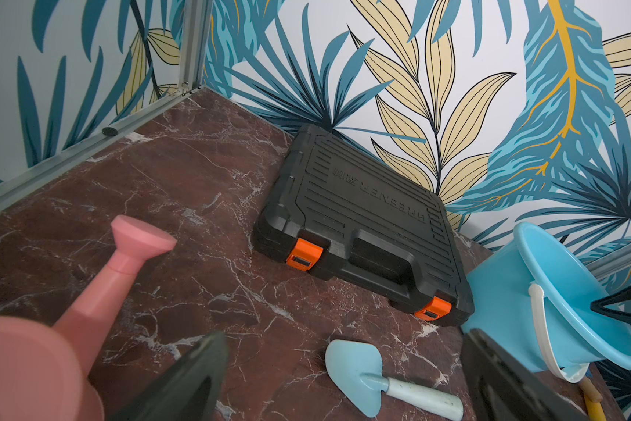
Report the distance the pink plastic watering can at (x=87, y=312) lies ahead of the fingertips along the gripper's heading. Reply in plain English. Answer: Counting only the direction the gripper points, the pink plastic watering can at (x=87, y=312) is ahead of the jaw tips by 2.1 in.
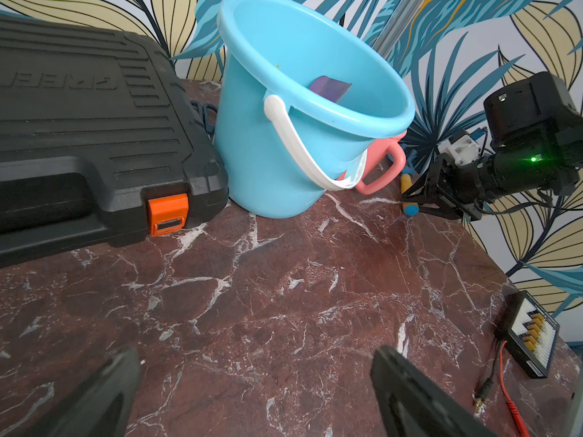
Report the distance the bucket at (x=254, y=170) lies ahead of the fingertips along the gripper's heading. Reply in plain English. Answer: Counting only the direction the gripper points, the bucket at (x=254, y=170) is ahead of the jaw tips by 8.1 in.
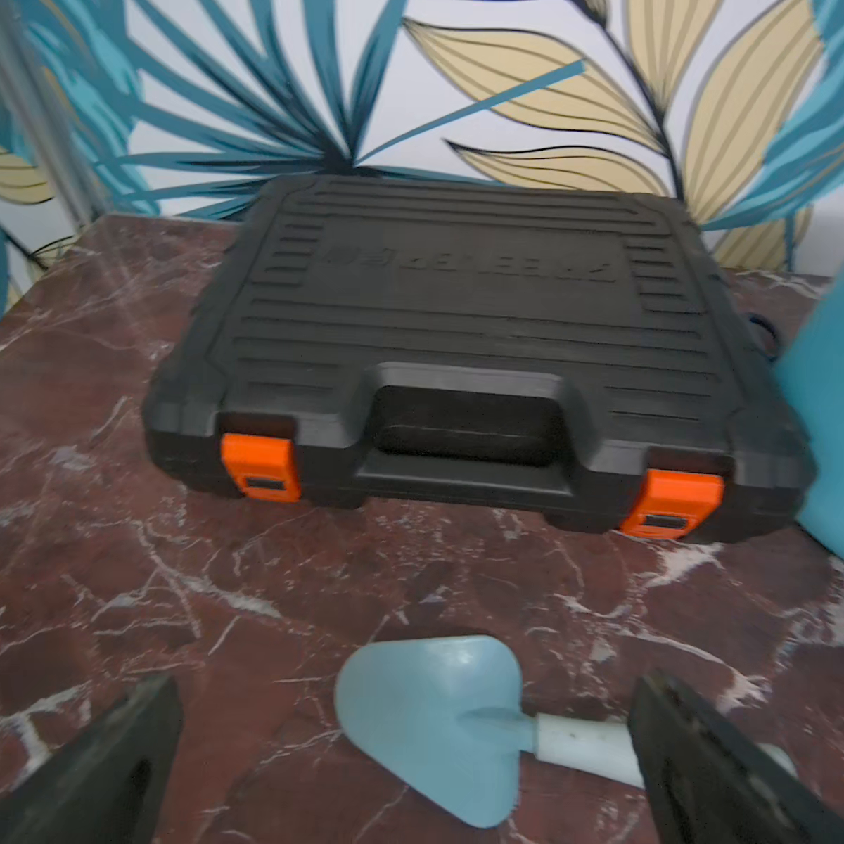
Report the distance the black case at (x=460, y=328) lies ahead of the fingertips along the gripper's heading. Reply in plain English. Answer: Counting only the direction the gripper points, the black case at (x=460, y=328) is ahead of the jaw tips by 8.8 in.
